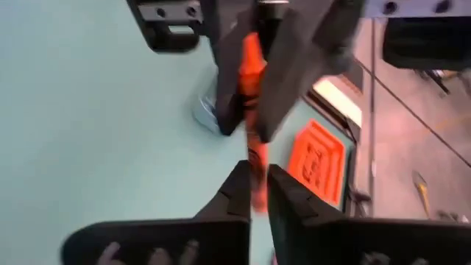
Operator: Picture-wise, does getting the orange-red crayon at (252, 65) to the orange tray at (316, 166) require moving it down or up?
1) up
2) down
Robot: 2)
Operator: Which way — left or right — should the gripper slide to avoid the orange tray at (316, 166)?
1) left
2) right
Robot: 1)
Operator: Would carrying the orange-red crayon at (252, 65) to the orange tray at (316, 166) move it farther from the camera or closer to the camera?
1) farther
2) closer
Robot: 1)
